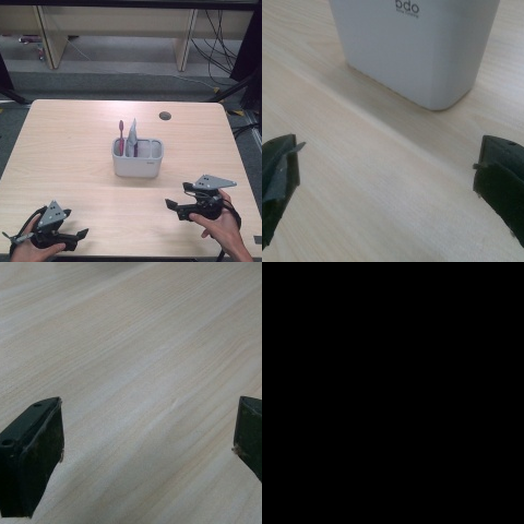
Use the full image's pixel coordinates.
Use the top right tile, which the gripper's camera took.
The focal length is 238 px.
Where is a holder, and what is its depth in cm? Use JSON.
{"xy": [418, 49], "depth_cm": 17.6}
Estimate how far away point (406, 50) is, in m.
0.19
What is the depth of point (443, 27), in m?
0.15
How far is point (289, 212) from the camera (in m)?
0.18
